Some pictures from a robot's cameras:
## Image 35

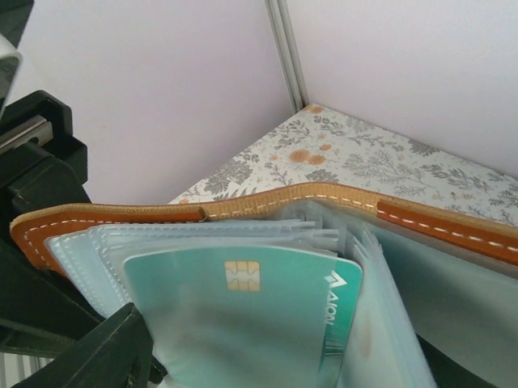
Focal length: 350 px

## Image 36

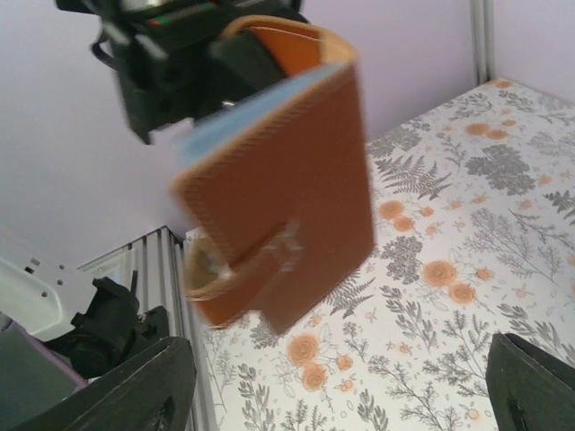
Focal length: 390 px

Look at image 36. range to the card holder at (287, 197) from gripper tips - 2.0 inches
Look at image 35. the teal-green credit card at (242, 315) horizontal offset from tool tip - left by 0.1 inches
